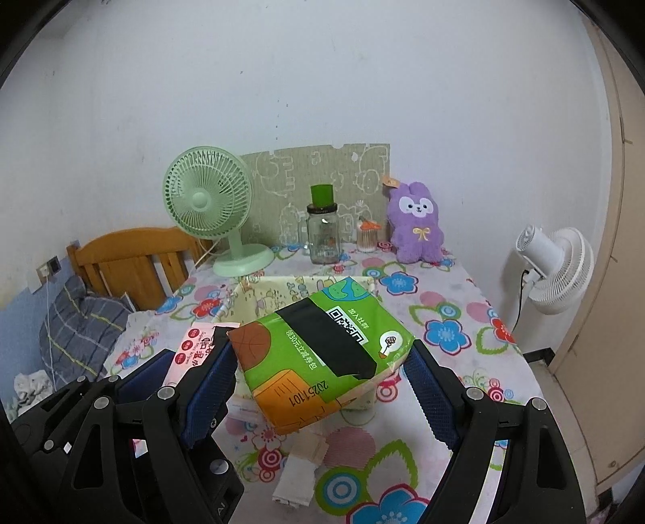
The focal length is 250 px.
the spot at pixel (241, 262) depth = 61.3 centimetres
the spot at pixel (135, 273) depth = 81.2 centimetres
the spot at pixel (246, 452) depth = 22.0 centimetres
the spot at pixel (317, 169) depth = 63.2 centimetres
